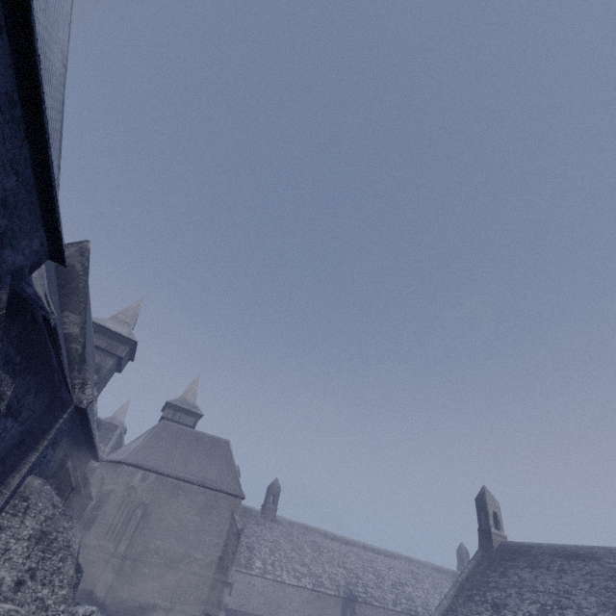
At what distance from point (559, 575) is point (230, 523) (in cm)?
2270

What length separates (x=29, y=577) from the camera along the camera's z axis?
29.4 feet

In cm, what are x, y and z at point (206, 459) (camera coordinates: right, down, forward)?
(-913, 1364, 2770)

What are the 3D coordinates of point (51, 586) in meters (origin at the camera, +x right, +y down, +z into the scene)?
(-7.53, 8.18, 9.04)

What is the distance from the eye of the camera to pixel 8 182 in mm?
4047

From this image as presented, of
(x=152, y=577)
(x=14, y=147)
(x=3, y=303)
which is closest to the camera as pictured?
(x=14, y=147)

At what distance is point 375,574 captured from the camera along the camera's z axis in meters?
41.0

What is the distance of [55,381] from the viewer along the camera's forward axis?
1024 cm

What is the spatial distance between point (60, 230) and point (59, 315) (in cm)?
762

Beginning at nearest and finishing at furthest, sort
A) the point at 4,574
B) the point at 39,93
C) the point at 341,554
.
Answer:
the point at 39,93
the point at 4,574
the point at 341,554

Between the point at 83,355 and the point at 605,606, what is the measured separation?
94.7ft

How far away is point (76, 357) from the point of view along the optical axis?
11.9 m

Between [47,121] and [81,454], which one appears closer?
[47,121]

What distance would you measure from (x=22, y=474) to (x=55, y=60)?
37.6 ft

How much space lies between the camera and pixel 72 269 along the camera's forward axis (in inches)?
538

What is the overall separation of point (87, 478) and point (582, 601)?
3050 cm

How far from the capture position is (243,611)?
30.2 m

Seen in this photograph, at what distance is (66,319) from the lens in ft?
41.0

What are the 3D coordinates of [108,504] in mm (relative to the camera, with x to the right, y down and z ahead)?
(-14762, 14549, 22766)

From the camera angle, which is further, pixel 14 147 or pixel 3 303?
pixel 3 303

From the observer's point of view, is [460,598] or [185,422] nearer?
[460,598]

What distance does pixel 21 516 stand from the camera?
31.3ft

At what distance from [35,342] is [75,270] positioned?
7312mm
